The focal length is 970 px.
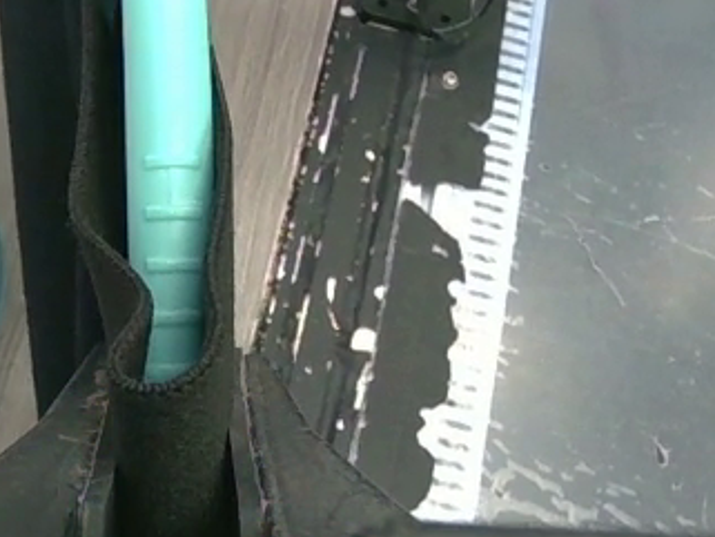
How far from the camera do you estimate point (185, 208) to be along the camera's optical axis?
105 mm

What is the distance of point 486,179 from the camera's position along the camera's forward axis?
588 millimetres

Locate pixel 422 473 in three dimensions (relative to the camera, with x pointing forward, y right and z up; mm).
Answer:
(514, 31, -106)

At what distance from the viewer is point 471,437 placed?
0.53m

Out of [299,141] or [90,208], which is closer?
[90,208]

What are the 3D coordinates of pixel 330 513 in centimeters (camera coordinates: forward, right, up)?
(8.5, -0.3, -2.1)

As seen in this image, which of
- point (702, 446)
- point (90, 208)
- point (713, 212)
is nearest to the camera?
point (90, 208)

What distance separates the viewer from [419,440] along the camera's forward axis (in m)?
0.52

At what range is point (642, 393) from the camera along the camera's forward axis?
1.834 ft

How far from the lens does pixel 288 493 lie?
3.50 inches

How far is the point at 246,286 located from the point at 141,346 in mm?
431

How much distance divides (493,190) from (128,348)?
0.50 meters

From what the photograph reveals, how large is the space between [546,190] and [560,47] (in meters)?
0.10

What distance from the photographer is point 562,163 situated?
1.982ft

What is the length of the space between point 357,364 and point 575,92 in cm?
23.0

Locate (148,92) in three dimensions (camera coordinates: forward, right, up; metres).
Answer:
(0.106, -0.024, 0.020)

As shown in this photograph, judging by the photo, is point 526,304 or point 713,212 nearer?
point 526,304

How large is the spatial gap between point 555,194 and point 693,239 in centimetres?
8.4

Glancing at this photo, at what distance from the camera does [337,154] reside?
574mm

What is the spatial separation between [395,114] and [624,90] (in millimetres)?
149

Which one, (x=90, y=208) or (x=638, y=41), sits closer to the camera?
(x=90, y=208)

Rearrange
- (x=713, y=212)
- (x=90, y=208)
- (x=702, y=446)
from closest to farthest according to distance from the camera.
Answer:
(x=90, y=208) < (x=702, y=446) < (x=713, y=212)

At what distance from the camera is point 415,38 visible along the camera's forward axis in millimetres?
614
